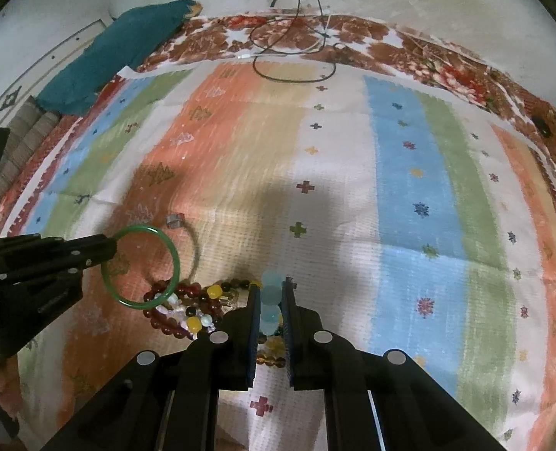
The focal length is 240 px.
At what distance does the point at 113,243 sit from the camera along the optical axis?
0.526 feet

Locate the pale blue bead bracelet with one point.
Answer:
(270, 292)

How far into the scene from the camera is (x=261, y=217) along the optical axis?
0.807 ft

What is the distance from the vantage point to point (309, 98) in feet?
1.160

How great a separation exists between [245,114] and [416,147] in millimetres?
263

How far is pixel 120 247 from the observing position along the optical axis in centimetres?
23.2

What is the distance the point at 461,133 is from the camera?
12.91 inches

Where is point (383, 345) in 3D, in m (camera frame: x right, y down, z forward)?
(0.095, 0.106, 0.177)

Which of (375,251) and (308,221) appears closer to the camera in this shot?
(375,251)

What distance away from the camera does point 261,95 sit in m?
0.362

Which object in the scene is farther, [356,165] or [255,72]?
[255,72]

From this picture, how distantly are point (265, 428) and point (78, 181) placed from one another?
1.462ft

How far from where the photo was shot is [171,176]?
28.2cm

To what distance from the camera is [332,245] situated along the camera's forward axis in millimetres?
227

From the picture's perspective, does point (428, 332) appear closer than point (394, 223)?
Yes

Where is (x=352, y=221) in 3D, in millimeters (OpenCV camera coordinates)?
(77, -5, 238)

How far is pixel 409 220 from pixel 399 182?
0.055m

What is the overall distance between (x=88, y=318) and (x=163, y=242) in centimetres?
12.9
